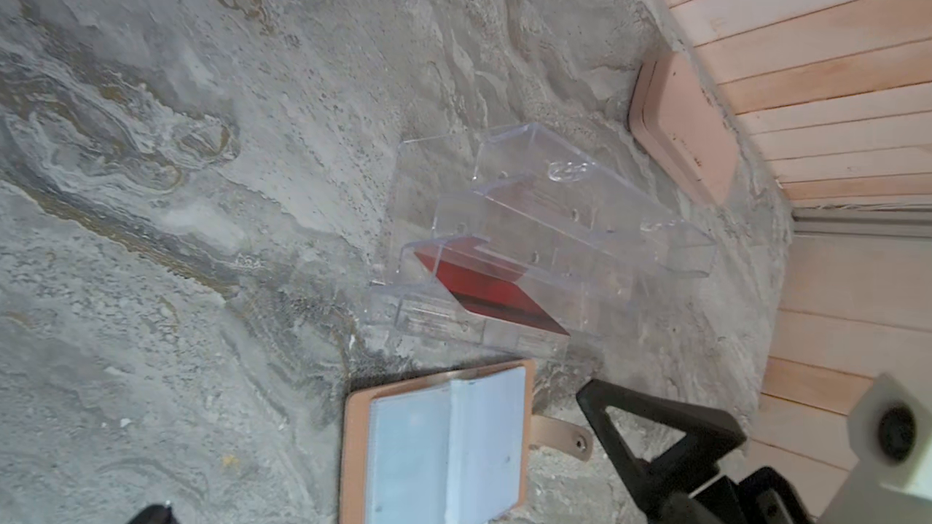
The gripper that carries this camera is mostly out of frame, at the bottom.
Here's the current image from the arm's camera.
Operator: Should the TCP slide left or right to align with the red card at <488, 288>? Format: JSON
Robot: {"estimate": "right"}
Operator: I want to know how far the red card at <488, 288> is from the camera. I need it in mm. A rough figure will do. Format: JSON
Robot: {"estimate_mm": 336}
